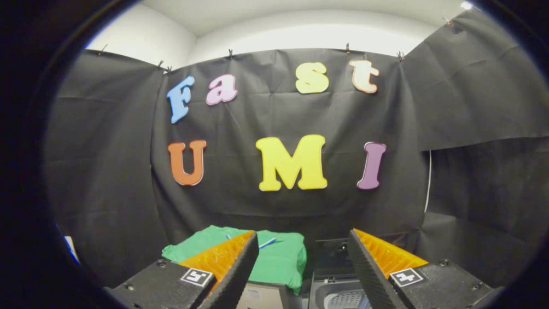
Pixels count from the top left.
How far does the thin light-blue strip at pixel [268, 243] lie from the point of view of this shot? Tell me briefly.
Looks like 0.51m.
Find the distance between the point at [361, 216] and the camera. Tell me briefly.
0.83m or so.
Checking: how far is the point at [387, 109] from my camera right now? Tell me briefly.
Around 0.79m.
